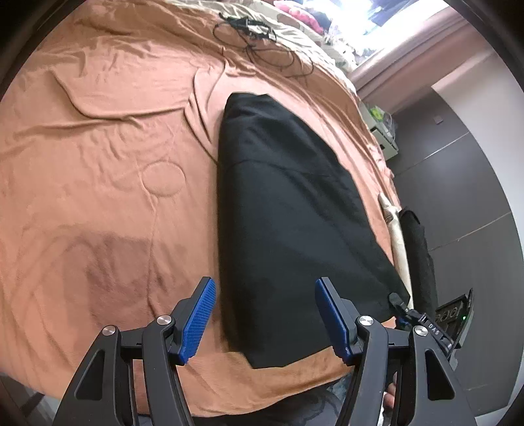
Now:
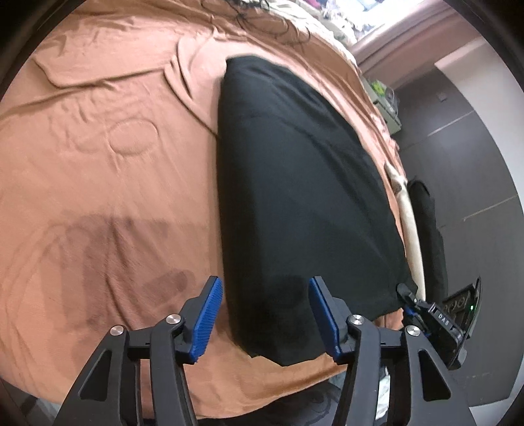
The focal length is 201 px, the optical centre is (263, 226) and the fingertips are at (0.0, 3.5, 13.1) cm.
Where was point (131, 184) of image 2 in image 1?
[166, 224]
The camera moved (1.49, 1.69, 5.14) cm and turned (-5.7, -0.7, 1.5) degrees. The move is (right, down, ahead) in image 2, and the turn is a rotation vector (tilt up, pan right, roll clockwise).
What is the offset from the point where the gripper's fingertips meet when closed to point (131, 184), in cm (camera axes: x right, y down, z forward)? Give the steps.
Same point in image 1: (166, 224)
Lens distortion: too large to triangulate
Depth ~ 14.7 cm
Right of the camera ~ -11.7 cm
Down from the camera ~ -3.7 cm
From the fingertips = (right, down, depth) - fingertips = (-11.7, -3.7, 14.7) - (0.0, 3.5, 13.1) = (-11.7, -7.2, 1.6) cm
If I closed now, would that point be between the fingertips? no
